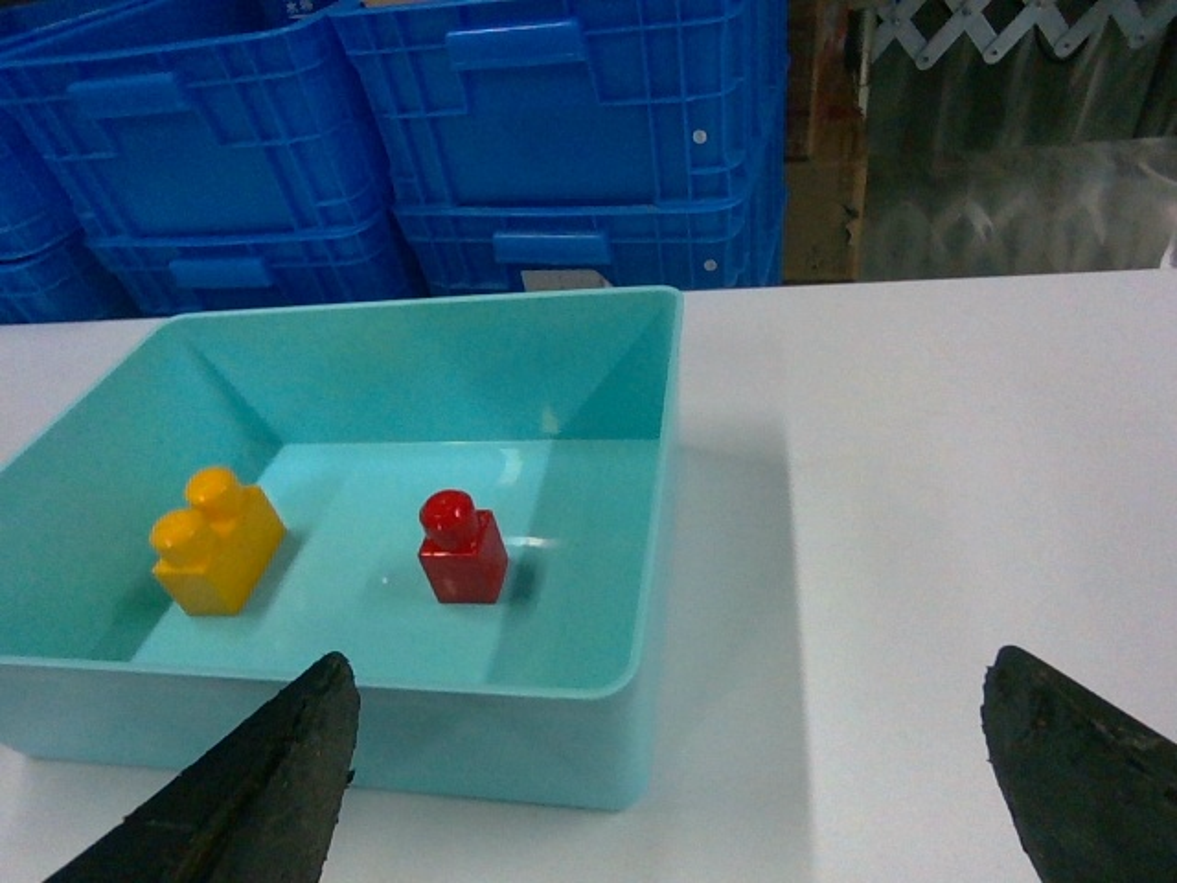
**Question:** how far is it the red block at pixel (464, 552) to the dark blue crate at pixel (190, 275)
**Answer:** 55.0 cm

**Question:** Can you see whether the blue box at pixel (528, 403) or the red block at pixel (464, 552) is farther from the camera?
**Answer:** The blue box

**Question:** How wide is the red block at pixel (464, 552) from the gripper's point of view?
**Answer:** 3.9 cm

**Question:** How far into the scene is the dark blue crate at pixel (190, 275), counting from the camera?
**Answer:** 72.0 cm

